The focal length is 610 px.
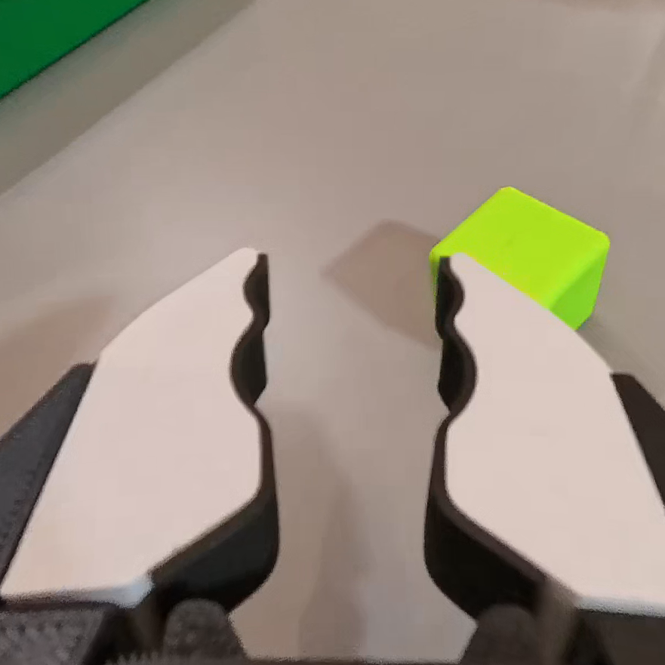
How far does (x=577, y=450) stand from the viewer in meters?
0.081

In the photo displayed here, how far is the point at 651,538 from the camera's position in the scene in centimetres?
7.0

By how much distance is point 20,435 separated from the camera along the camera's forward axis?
0.276 ft

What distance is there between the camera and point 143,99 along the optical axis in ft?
1.142

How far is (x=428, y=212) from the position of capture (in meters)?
0.258

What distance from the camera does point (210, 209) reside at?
0.932 ft

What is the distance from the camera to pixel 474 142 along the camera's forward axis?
0.910 ft

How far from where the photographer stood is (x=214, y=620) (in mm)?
63
